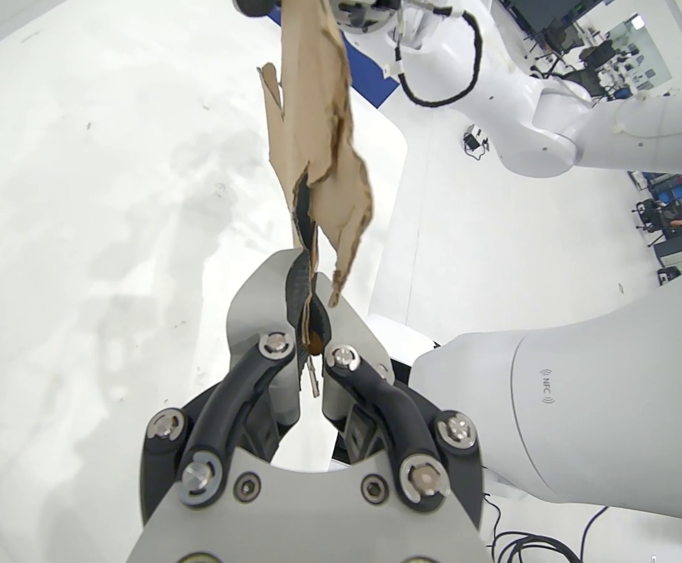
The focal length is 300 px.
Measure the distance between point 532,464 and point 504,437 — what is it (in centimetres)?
3.6

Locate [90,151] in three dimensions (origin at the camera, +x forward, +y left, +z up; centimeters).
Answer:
(31.0, 29.1, 15.3)

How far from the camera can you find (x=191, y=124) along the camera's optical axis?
1.301 feet

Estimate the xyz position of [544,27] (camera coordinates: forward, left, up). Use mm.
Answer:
(4291, -2968, 3685)

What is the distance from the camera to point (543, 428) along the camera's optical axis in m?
0.327

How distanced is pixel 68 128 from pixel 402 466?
460mm

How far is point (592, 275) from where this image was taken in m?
3.340

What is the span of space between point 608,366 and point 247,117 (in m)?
0.556

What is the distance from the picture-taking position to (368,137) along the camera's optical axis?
2.009 ft

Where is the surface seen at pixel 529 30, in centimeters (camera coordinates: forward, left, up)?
(452.8, -288.6, 382.5)

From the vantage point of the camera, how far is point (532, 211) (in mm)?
2918

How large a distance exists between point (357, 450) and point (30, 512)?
1.072 feet

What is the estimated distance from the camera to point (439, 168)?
7.219ft

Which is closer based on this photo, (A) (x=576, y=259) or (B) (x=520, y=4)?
(A) (x=576, y=259)

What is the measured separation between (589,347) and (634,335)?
4.4 centimetres

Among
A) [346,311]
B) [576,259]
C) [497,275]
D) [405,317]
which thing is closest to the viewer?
[346,311]

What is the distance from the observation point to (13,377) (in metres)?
0.224

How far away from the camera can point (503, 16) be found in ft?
14.739

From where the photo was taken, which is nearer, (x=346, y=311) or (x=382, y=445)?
(x=382, y=445)

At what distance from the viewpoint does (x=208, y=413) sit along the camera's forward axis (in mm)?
69

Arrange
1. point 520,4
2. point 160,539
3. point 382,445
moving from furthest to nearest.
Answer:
1. point 520,4
2. point 382,445
3. point 160,539

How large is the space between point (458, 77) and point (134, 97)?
39.8 centimetres

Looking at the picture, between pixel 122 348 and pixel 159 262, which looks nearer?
pixel 122 348
